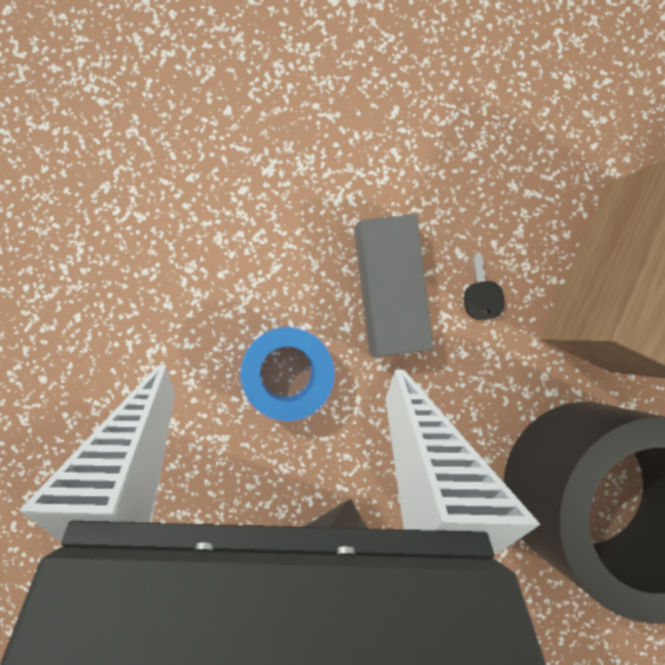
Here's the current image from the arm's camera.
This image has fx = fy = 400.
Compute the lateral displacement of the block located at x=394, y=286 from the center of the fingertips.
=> right 6.5 cm
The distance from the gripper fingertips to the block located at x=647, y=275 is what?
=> approximately 20.1 cm
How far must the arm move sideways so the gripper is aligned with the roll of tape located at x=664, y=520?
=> right 23.2 cm
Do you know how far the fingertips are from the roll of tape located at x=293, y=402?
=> approximately 8.9 cm
